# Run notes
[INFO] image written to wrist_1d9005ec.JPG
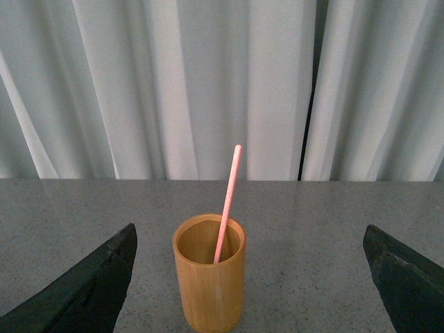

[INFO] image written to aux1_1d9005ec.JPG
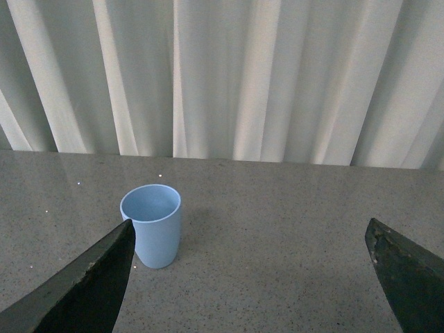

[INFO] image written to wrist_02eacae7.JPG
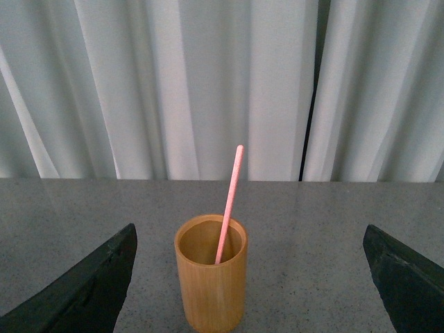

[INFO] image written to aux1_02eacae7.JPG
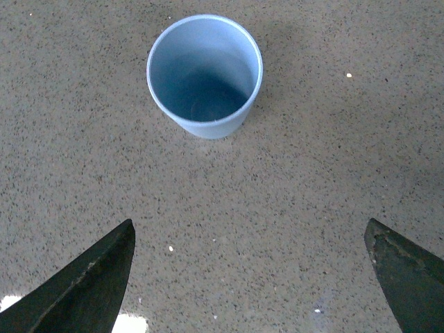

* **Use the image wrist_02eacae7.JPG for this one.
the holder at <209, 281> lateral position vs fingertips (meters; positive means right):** -0.02
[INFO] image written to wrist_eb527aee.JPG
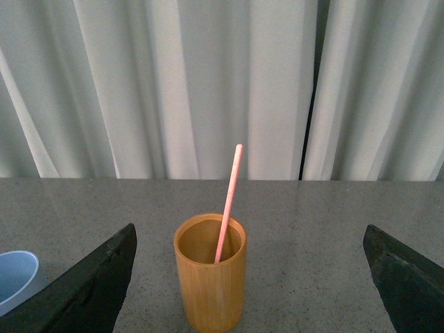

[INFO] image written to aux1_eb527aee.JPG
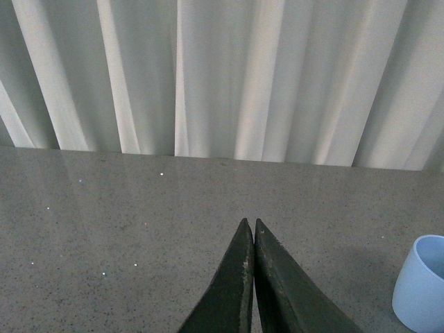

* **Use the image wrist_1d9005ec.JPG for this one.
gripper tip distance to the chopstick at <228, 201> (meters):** 0.22
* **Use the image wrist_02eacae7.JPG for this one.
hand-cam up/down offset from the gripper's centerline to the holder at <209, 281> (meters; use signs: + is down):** 0.17
